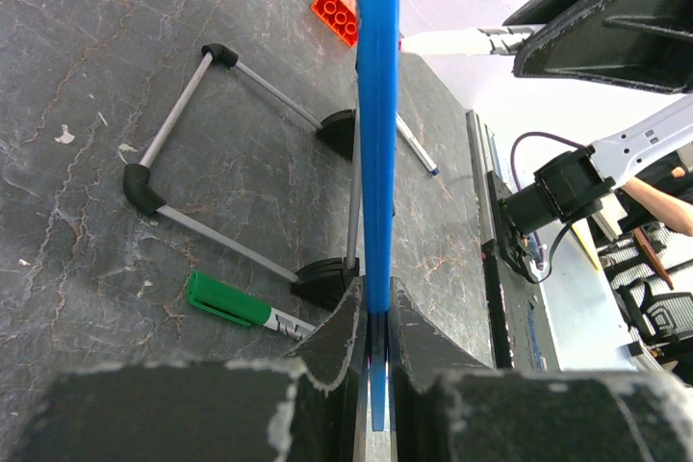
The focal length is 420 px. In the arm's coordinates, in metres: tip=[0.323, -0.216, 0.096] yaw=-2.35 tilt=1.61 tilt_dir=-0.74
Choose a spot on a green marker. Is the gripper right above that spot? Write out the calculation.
Green marker: pixel (215, 297)
Going straight down, the gripper lands at: (248, 366)
Error right in the picture ≈ -0.027 m
Error up in the picture ≈ 0.021 m
Picture right, in the arm's axes = (cos(yaw), sin(yaw)) = (cos(-2.35), sin(-2.35)) = (-0.703, -0.711)
Picture up, in the arm's axes = (-sin(yaw), cos(yaw)) = (0.711, -0.703)
Move = error right · picture right + error up · picture up = -0.027 · (-0.703, -0.711) + 0.021 · (0.711, -0.703) = (0.034, 0.004) m
New position = tip + move = (0.323, -0.216) + (0.034, 0.004) = (0.357, -0.212) m
Length of the move = √(0.034² + 0.004²) = 0.034 m
Lined up (within 0.02 m)? 0.034 ≥ 0.02, so no
